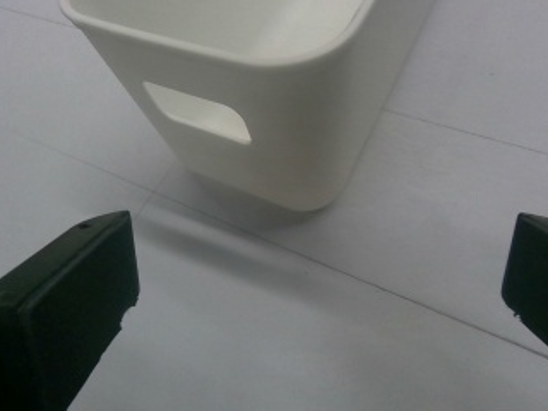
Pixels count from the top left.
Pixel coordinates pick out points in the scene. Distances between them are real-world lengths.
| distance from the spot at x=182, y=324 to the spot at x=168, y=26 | 13.4 centimeters |
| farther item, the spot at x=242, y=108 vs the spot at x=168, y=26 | The spot at x=168, y=26 |
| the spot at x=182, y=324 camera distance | 16.1 centimeters |
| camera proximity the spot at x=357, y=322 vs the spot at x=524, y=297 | The spot at x=524, y=297 |
